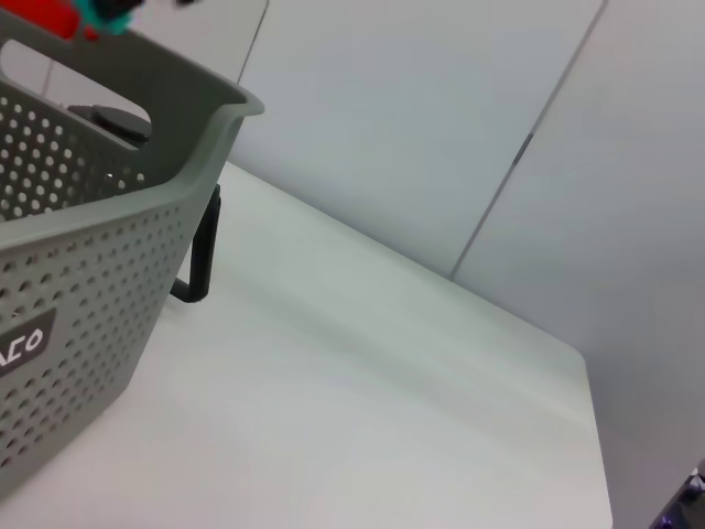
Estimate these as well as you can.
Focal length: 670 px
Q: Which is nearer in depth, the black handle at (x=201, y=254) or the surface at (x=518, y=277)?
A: black handle at (x=201, y=254)
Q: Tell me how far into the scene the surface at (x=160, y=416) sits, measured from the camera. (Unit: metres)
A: 0.399
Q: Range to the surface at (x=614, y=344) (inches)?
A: 34.7
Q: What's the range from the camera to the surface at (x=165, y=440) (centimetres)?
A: 38.4
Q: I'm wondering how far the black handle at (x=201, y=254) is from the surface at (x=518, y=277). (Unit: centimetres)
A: 53.6
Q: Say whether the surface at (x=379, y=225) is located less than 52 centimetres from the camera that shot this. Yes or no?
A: no
